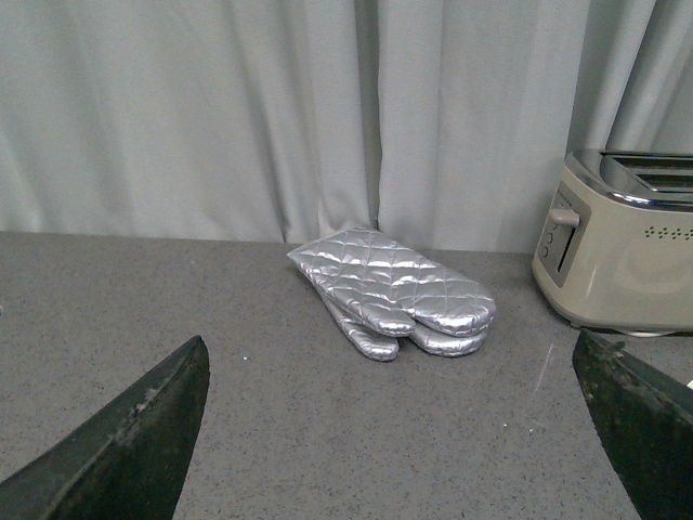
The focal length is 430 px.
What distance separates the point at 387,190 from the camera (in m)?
0.64

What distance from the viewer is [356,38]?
53.9 centimetres

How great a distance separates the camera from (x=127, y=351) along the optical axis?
0.48 metres

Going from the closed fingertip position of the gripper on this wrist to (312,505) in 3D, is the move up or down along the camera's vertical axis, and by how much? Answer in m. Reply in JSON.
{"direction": "down", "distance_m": 0.173}

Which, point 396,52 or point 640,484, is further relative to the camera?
point 396,52

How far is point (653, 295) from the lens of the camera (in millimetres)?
487

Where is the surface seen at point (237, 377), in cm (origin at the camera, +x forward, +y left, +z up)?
(45.9, 11.5, -11.8)

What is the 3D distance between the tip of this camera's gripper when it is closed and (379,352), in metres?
0.39

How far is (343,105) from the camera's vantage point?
0.57 m

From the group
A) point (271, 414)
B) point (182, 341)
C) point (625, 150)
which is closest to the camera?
point (271, 414)

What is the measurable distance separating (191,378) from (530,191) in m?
0.63

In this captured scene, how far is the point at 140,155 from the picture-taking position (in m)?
0.64

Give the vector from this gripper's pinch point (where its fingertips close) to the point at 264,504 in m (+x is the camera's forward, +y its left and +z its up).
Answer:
(0.242, 0.075, -0.172)

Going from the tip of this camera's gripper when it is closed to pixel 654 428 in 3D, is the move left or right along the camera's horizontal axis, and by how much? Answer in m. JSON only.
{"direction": "right", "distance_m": 0.044}

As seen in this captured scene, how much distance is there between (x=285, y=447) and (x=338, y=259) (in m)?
0.28

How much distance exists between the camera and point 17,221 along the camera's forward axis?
70.8cm

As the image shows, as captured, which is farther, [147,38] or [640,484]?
[147,38]

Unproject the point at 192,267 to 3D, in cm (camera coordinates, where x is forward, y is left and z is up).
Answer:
(64.0, 22.8, -0.1)

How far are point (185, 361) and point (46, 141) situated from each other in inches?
27.90

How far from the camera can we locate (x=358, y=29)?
541 millimetres

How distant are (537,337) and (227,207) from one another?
482 millimetres

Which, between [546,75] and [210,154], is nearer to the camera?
[546,75]

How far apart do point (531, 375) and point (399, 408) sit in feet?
0.52

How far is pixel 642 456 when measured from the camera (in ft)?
0.26

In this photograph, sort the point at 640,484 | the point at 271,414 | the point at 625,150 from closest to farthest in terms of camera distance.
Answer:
the point at 640,484
the point at 271,414
the point at 625,150

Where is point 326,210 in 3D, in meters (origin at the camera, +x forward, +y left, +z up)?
(0.675, 0.031, 0.087)

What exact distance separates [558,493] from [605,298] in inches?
9.59
